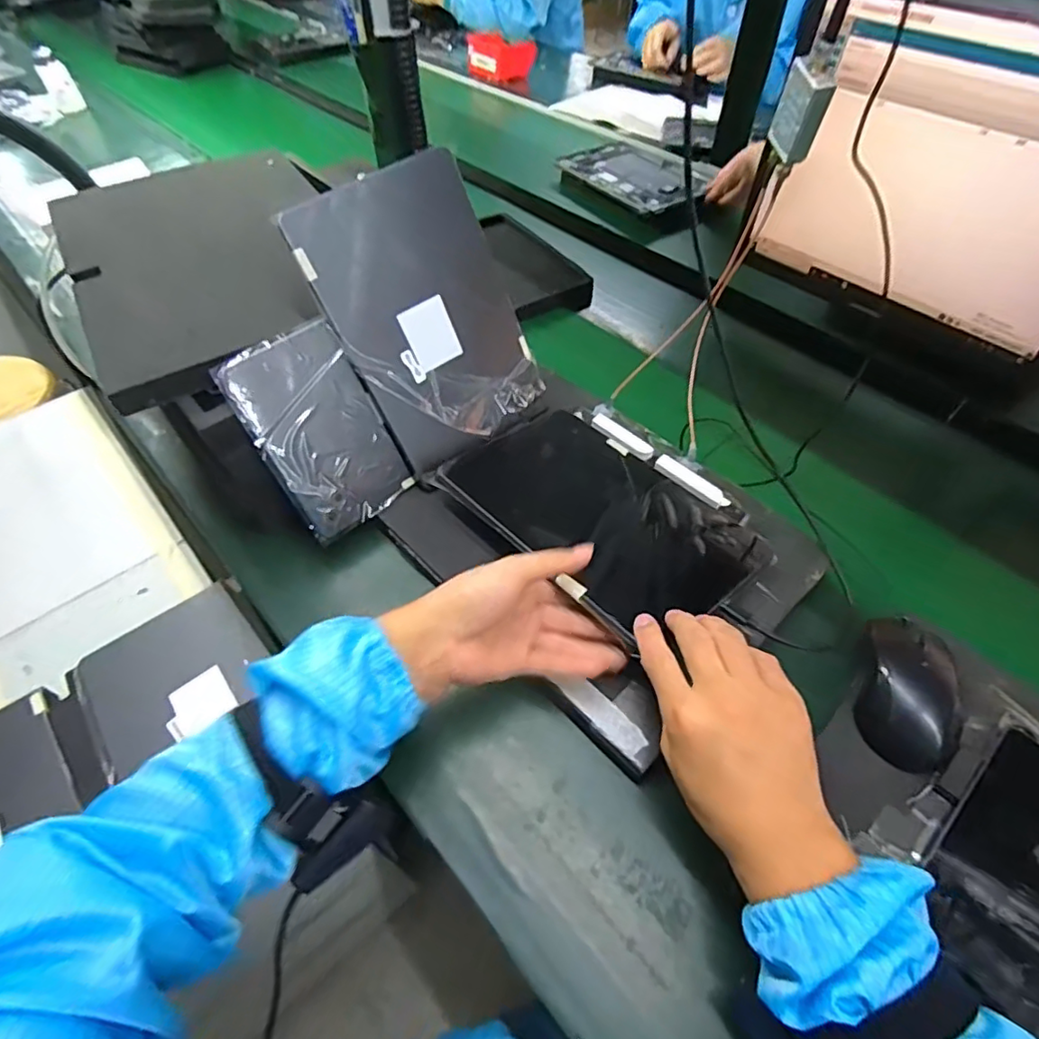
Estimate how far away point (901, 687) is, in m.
0.41
